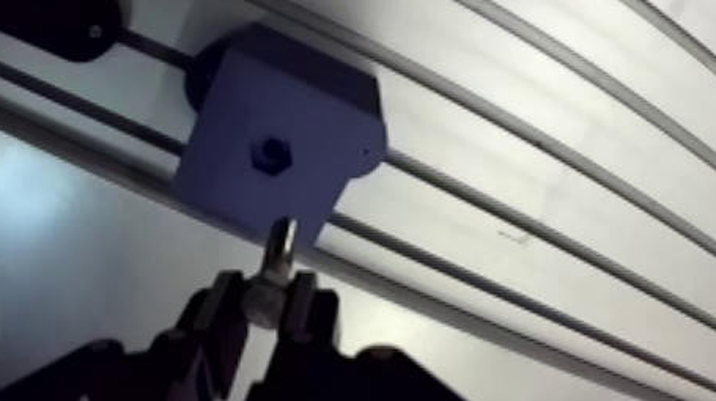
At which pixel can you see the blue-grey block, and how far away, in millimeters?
[285,114], 261 millimeters

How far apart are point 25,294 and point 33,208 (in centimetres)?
7.3

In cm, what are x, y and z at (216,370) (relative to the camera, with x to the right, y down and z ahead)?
(-3.5, 4.1, 14.1)

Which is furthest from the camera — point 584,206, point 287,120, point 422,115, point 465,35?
point 584,206

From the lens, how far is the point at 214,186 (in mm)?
275

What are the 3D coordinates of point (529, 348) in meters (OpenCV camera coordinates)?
(0.119, 0.102, 0.398)

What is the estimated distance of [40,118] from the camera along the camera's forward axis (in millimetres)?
332

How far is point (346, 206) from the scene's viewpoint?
1.174 feet

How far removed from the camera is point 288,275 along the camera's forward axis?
0.17 metres

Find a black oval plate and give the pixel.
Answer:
[40,5]

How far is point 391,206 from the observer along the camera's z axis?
35.8cm

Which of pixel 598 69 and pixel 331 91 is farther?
pixel 598 69

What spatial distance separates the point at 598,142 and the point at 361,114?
0.529 ft

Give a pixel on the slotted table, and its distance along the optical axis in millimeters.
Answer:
(611, 192), 353 millimeters

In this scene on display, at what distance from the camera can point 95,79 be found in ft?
1.05

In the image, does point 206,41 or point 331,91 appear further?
point 206,41

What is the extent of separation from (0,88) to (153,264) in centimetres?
15.0

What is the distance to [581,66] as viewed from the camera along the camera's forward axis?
1.073ft

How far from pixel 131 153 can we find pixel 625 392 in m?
0.39

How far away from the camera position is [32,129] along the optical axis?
330 millimetres
